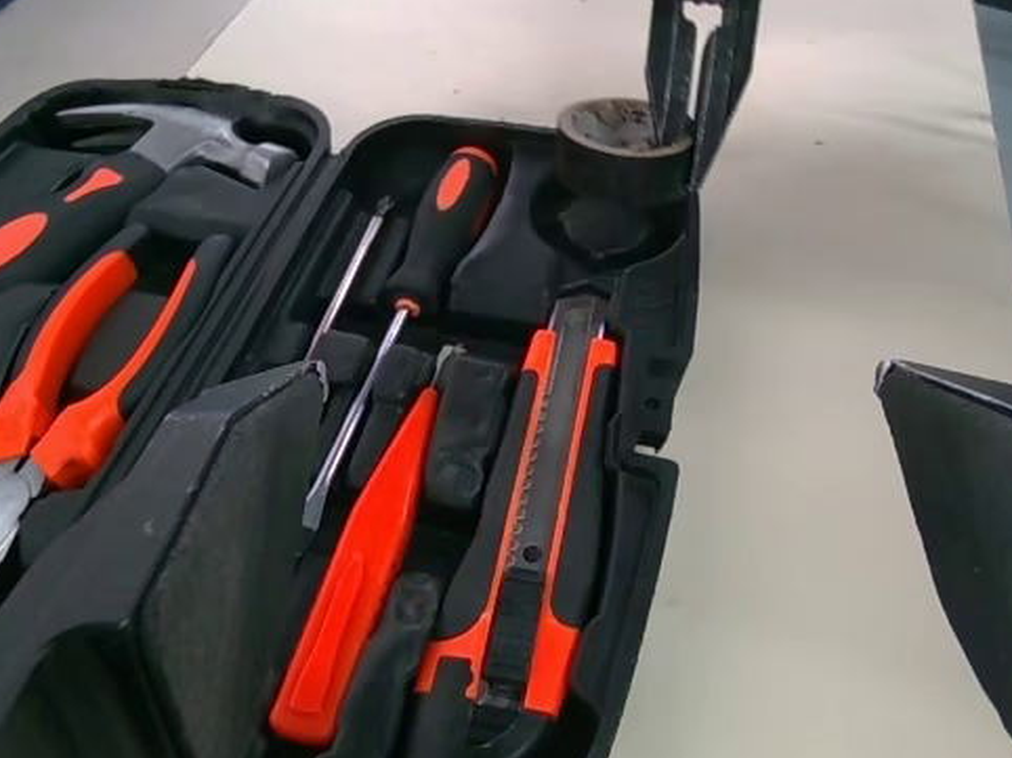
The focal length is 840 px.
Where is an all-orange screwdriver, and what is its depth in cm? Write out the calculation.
Position in the image: (360, 559)
Edges: (298, 739), (448, 347)
Span in pixels = sqrt((448 - 298)^2 + (739 - 347)^2) = 420 px
True span ≈ 12.2 cm
Depth = focal length * true span / span in pixels = 840 * 12.2 / 420 = 24.4 cm
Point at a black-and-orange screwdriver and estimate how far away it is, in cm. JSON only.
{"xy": [437, 229], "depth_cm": 29.8}
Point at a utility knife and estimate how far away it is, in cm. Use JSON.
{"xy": [538, 515], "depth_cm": 23.2}
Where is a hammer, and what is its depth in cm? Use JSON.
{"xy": [141, 148], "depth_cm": 33.2}
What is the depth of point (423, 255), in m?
0.291
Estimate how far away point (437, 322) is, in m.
0.285
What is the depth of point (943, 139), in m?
0.362
